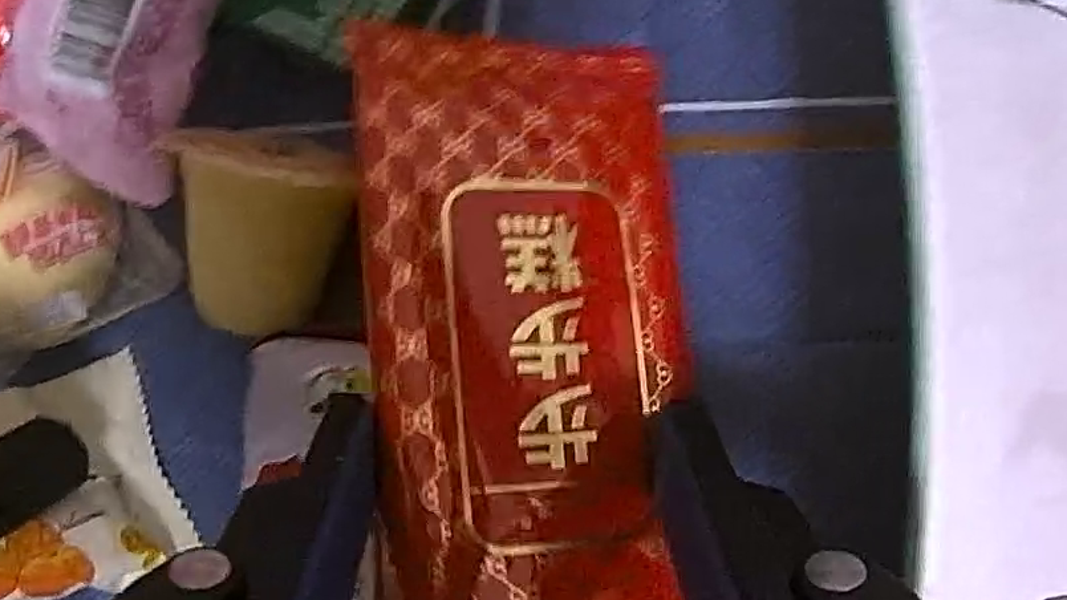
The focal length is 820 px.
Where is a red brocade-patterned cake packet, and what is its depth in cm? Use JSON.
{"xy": [518, 246], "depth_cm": 12.2}
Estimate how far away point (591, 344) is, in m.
0.12
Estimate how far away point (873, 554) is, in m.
0.12
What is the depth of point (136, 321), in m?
0.19
